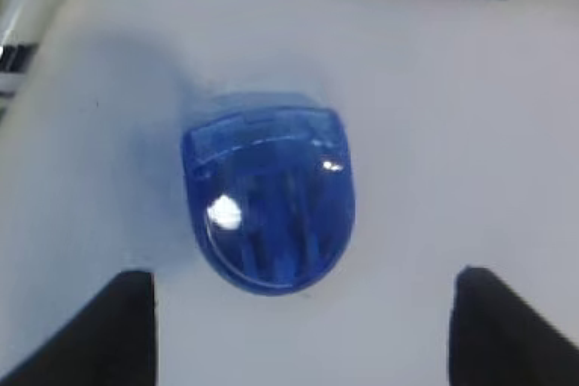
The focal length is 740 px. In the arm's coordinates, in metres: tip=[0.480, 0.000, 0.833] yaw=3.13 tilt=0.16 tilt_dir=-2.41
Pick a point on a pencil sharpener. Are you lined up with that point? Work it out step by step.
Pencil sharpener: at (268, 189)
Where the gripper would land: (279, 223)
Error right in the picture ≈ -0.002 m
Error up in the picture ≈ 0.007 m
Picture right, in the arm's axes = (cos(yaw), sin(yaw)) = (cos(3.13), sin(3.13)) = (-1.000, 0.012)
Picture up, in the arm's axes = (-sin(yaw), cos(yaw)) = (-0.012, -1.000)
Move = error right × picture right + error up × picture up = -0.002 × (-1.000, 0.012) + 0.007 × (-0.012, -1.000) = (0.002, -0.007) m
New position = tip + move = (0.480, 0.000) + (0.002, -0.007) = (0.482, -0.007) m
Length of the move = √(0.002² + (-0.007)²) = 0.007 m
Lined up (within 0.02 m)? 0.007 < 0.02, so yes
